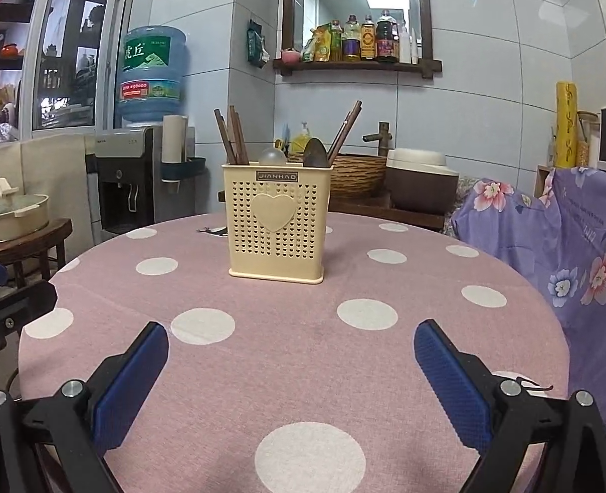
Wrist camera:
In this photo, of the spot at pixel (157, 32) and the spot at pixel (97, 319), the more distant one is the spot at pixel (157, 32).
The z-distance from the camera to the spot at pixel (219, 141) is 111.9 cm.
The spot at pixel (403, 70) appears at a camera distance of 113.8 cm.
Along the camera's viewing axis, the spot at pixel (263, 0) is 109.4 cm out.
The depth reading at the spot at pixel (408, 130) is 123.8 cm.
